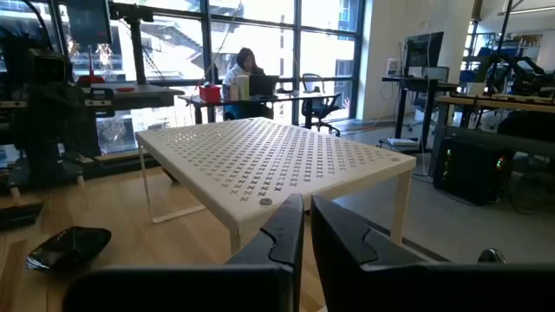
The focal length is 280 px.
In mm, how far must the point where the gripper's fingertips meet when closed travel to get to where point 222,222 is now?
110

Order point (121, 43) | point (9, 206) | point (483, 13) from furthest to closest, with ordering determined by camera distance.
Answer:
1. point (483, 13)
2. point (121, 43)
3. point (9, 206)

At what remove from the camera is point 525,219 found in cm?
215.9

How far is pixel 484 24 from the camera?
13.433 feet

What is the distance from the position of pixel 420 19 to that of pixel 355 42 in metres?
1.219

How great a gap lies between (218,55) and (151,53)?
77.5cm

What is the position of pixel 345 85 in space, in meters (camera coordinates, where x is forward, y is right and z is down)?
(4.848, 1.085, -1.218)

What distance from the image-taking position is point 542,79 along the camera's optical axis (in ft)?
7.986

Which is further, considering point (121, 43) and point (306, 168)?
point (121, 43)

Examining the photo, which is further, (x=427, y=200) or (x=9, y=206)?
(x=427, y=200)

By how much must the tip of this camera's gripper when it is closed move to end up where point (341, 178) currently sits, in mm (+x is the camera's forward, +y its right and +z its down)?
(146, 42, 2)

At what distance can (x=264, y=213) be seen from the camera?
7.79 inches

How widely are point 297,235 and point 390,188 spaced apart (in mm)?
2857

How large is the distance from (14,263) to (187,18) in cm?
332.4

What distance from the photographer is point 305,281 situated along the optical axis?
1.128 feet

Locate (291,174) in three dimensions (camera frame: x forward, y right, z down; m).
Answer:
(0.264, 0.008, 0.018)

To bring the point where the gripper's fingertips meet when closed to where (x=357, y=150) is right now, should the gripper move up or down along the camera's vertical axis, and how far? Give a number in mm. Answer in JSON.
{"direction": "up", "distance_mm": 25}

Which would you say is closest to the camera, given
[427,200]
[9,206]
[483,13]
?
[9,206]

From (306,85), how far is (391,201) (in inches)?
100.16

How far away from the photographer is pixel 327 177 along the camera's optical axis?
0.841 feet

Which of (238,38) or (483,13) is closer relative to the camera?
(238,38)

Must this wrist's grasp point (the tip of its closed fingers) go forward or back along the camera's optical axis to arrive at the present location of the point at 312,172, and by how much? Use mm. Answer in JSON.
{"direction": "forward", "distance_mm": 160}

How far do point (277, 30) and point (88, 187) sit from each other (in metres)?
3.694

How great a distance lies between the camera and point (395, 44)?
15.489 ft

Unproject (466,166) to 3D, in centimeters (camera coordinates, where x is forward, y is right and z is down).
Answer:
(244.1, 160.7, 9.8)

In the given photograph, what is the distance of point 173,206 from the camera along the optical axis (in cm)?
51.9

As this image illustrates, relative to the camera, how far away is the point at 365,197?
2.519 m
